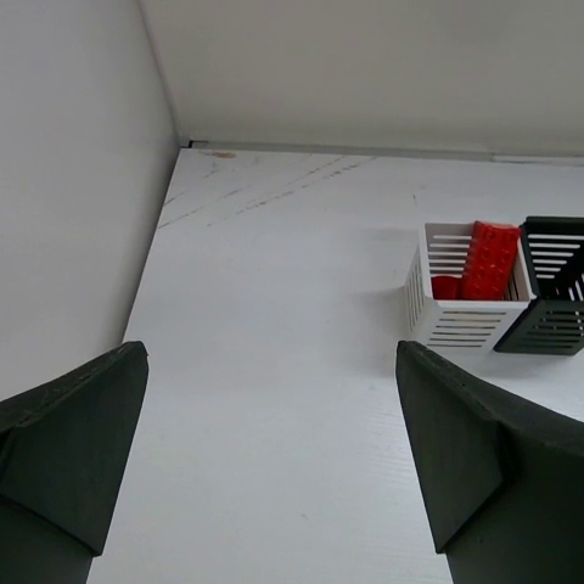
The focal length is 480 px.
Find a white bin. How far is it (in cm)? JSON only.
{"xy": [447, 325], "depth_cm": 40.0}
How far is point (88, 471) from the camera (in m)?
0.11
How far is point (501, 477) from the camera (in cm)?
7.6
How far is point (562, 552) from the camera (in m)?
0.06
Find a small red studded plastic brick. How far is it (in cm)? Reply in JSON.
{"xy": [493, 243], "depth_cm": 38.6}
